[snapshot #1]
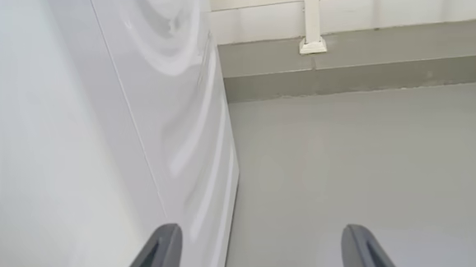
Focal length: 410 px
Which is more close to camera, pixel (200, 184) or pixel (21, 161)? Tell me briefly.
Closer: pixel (21, 161)
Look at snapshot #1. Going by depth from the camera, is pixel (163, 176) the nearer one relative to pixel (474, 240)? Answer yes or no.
Yes
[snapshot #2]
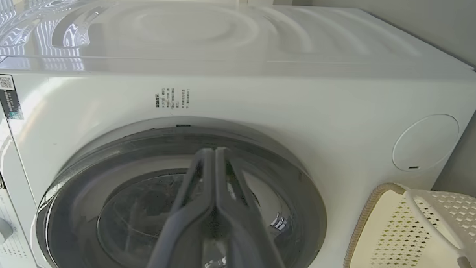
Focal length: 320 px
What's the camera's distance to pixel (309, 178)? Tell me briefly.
Its depth is about 47.2 centimetres.
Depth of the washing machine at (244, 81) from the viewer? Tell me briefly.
Maybe 40.2 centimetres.
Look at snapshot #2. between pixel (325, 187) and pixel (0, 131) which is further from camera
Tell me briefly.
Pixel (325, 187) is further away.
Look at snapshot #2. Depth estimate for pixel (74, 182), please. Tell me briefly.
Somewhere near 41.5 centimetres.
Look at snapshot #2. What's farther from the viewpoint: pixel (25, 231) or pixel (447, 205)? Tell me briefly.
Pixel (25, 231), I'd say.
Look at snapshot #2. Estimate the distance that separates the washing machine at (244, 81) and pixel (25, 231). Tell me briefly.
Approximately 43.6 centimetres.
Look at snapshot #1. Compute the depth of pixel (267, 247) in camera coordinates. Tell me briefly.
I'd estimate 63.1 centimetres.
